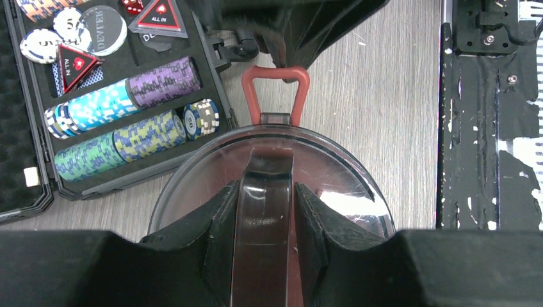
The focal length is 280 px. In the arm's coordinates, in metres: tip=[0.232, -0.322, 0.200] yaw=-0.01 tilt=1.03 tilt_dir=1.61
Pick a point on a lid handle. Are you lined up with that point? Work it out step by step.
Lid handle: pixel (294, 73)
Spot straight below the gripper: (266, 188)
Offset right in the image ≈ 0.016 m
Offset up in the image ≈ 0.062 m
Image right, in the arm's axes = (cos(yaw), sin(yaw)) = (cos(-0.01), sin(-0.01)) = (1.000, -0.010)
Image up, in the arm's axes = (-sin(yaw), cos(yaw)) = (0.010, 1.000)
Move = offset right × image right + offset up × image up = 0.016 × (1.000, -0.010) + 0.062 × (0.010, 1.000) = (0.017, 0.062) m
Goal = tip + move = (0.232, -0.322) + (0.017, 0.062) = (0.249, -0.260) m
Distance to move = √(0.017² + 0.062²) = 0.064 m
Lined up (within 0.02 m)? 0.064 ≥ 0.02, so no
